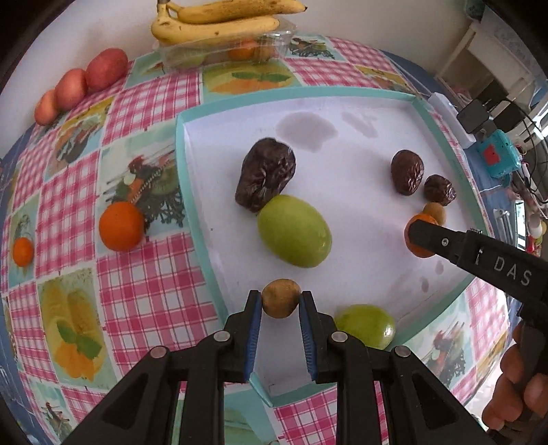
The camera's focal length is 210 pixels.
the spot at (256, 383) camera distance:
11 centimetres
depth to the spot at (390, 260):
17 centimetres
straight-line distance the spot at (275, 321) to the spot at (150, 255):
11 centimetres
